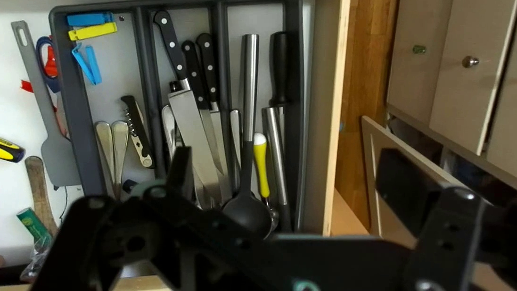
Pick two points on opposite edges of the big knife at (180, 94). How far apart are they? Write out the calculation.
Actual size ≈ 30.8 cm
Endpoints: (156, 12), (211, 197)
Size in pixels = √((211 - 156)² + (197 - 12)²) = 193 px
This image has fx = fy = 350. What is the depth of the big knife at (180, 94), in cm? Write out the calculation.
Distance from the camera = focal length · actual size / size in pixels = 350 · 30.8 / 193 = 55.9 cm
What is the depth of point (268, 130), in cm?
54.4
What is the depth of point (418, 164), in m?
0.961
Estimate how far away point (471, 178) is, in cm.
94.3
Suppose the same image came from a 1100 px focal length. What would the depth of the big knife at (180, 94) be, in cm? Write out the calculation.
Distance from the camera = focal length · actual size / size in pixels = 1100 · 30.8 / 193 = 175.5 cm
